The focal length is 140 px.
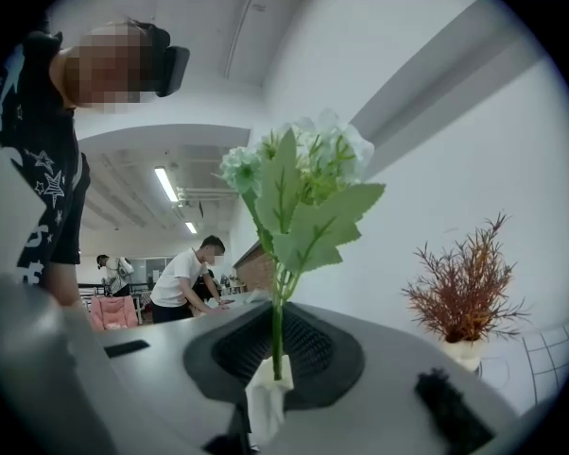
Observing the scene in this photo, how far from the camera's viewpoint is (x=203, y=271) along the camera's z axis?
131.4 cm

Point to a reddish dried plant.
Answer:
[462, 293]

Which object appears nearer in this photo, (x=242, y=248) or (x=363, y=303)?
(x=363, y=303)

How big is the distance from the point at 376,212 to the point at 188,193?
3.273 m

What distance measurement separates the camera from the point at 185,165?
2.379 metres

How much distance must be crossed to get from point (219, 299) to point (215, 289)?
0.122m

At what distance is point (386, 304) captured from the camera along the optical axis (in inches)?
18.55

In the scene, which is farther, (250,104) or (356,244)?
(250,104)

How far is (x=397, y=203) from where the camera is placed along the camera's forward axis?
0.445 metres

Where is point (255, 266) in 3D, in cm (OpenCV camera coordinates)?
(-52.3, 71.5, 250.2)

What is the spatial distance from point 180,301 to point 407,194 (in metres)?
1.766

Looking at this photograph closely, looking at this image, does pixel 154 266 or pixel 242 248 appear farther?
pixel 154 266

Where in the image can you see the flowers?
(306, 177)

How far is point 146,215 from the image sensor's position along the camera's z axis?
3836 millimetres

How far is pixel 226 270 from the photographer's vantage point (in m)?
4.961

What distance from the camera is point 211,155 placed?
90.03 inches

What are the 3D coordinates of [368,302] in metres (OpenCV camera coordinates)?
(0.382, 0.339, 0.550)

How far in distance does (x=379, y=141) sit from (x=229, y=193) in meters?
3.130

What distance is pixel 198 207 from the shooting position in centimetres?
346.2
